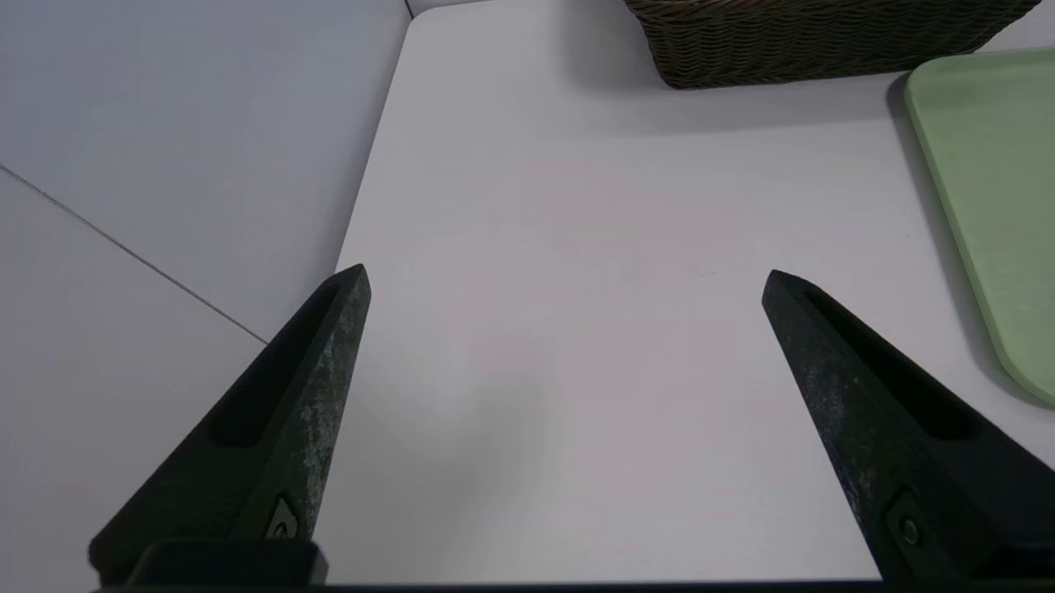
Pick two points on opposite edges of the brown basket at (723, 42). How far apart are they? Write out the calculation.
Physical size ≈ 23.4 cm
Edge pixels: (649, 44), (982, 44)
Size in pixels = 982 - 649 = 333 px
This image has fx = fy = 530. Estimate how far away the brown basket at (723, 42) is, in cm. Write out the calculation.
Depth = focal length * physical size / size in pixels = 530 * 23.4 / 333 = 37.2 cm
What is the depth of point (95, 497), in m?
0.248
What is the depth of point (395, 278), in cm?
39.8
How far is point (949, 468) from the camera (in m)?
0.070
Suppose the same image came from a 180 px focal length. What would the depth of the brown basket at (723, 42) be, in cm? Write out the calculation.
Depth = focal length * physical size / size in pixels = 180 * 23.4 / 333 = 12.6 cm
